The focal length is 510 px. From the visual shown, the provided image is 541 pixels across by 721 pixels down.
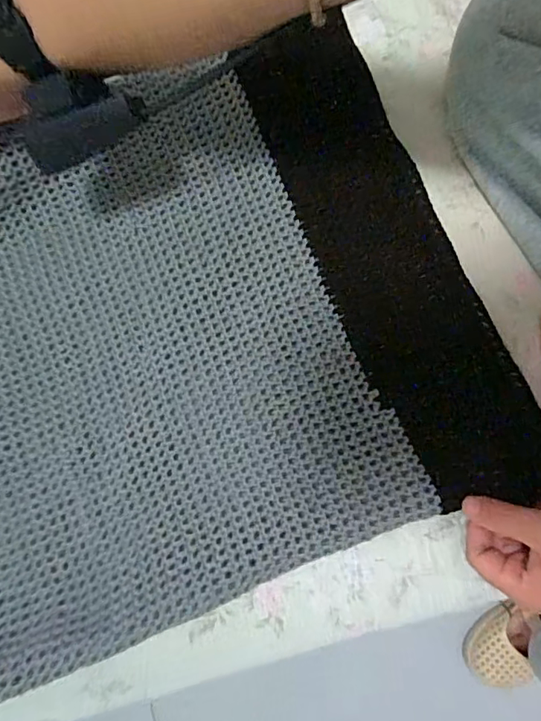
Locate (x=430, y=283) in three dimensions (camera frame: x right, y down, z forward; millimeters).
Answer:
(120, -58, 371)

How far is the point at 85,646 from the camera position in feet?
1.05

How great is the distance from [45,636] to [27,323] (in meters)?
0.20

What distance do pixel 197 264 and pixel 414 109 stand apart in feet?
0.72

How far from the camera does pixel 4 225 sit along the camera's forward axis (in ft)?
1.22

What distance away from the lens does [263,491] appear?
34.6 cm

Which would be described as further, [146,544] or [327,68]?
[327,68]

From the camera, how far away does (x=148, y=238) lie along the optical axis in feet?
1.24

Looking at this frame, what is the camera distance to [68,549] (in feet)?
1.15

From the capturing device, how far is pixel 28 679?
31.4 cm

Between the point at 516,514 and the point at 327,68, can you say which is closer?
the point at 516,514

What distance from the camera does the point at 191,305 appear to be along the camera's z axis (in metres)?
0.37

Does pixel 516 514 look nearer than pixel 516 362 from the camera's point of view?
Yes

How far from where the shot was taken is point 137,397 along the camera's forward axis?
0.36 metres

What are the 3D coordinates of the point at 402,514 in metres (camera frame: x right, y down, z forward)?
(0.087, 0.100, 0.337)

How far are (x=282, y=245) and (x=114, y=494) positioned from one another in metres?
0.21

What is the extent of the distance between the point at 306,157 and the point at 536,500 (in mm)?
300

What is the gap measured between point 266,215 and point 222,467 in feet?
0.60

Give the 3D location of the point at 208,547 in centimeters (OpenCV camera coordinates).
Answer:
(-3.8, 11.8, 33.9)

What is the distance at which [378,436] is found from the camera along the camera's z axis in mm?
353

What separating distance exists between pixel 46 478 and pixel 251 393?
0.482 feet
